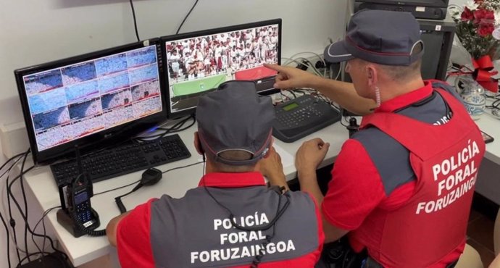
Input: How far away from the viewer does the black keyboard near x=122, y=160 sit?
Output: approx. 2.43m
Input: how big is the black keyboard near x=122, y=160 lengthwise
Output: approx. 0.44m
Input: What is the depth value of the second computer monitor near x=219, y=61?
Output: approx. 2.64m
